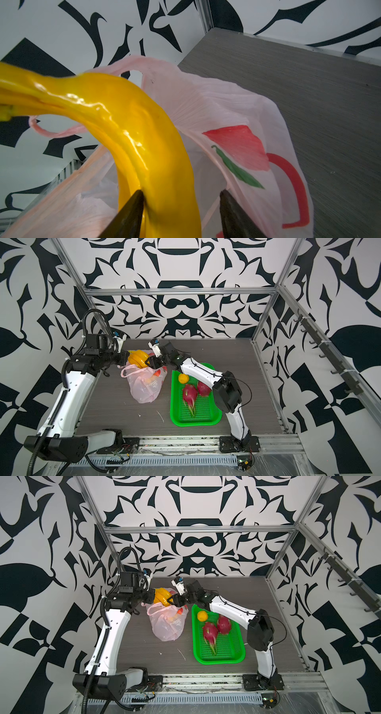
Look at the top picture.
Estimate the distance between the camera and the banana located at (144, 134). 75 millimetres
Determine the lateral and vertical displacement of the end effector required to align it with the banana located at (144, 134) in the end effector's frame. left: 20 millimetres; up: 47 millimetres
